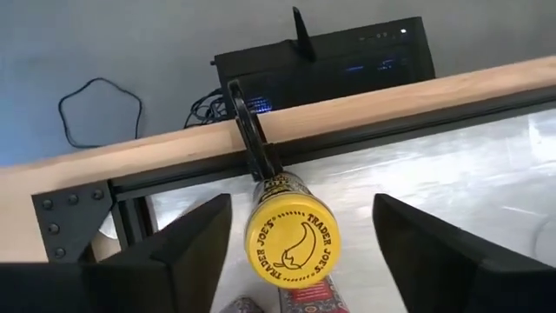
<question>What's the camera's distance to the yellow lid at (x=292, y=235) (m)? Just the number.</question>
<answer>0.134</answer>
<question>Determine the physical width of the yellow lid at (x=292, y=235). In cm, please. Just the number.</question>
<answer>4.6</answer>
